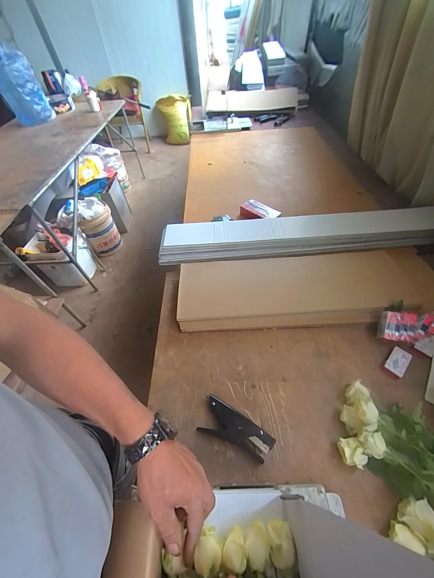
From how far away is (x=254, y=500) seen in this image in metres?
0.347

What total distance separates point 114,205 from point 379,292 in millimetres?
1824

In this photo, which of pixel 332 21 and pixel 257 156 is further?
pixel 332 21

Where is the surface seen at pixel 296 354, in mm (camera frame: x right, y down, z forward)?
(199, 164, 574)

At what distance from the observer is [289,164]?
4.080 ft

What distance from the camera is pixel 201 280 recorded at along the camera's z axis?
72.1cm

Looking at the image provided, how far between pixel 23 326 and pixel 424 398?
755mm

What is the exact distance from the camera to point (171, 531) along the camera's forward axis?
0.890ft

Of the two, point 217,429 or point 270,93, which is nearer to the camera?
point 217,429

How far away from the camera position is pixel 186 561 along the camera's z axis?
0.285m

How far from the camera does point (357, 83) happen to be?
1.234 meters

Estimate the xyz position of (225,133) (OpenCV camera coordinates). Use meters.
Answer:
(0.058, -1.011, 1.487)

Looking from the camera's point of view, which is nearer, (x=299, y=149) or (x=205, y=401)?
(x=205, y=401)

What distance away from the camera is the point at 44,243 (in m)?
1.521

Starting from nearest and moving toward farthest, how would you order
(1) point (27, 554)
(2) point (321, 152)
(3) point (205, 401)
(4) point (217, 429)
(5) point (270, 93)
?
(1) point (27, 554) < (4) point (217, 429) < (3) point (205, 401) < (2) point (321, 152) < (5) point (270, 93)

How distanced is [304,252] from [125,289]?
49.55 inches

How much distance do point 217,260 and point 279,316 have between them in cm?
29.0

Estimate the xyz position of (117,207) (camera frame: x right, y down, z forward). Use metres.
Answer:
(-0.792, -0.646, 1.817)

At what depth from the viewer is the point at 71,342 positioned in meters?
0.315

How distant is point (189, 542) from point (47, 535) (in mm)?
174

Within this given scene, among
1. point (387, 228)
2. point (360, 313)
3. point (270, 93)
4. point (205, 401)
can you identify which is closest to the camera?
point (205, 401)

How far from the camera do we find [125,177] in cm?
217.7

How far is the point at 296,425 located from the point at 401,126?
1256 millimetres
